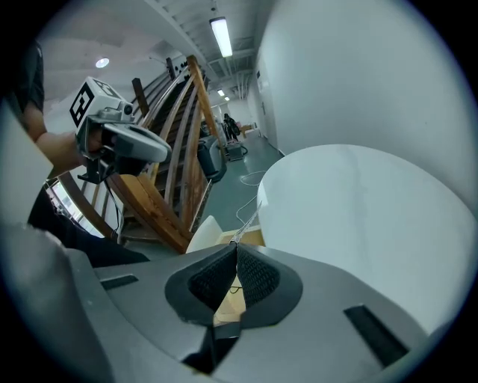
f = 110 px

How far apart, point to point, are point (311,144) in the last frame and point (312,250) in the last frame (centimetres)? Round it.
124 cm
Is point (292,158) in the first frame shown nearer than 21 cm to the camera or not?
no
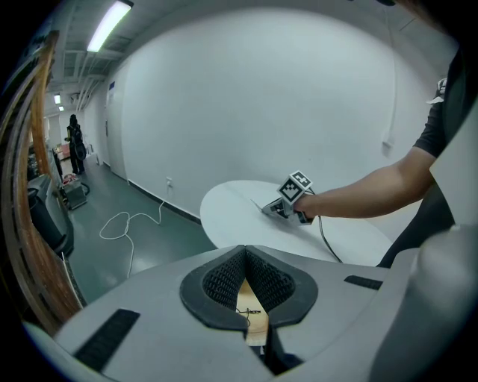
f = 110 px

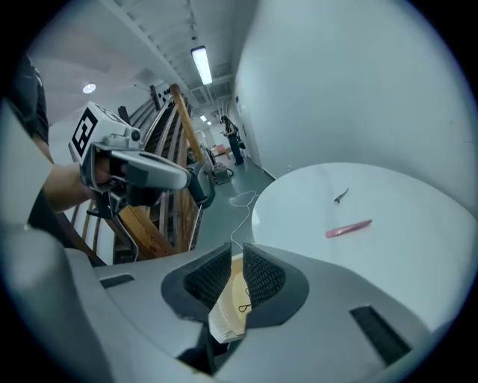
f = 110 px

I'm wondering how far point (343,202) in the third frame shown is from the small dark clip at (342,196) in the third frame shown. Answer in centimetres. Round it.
3 cm
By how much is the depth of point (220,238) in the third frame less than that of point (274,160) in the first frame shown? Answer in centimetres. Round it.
86 cm
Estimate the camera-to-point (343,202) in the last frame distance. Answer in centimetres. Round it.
23 cm
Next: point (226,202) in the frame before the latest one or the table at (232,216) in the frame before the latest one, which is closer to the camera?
the table at (232,216) in the frame before the latest one
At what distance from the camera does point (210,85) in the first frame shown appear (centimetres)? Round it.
315 cm
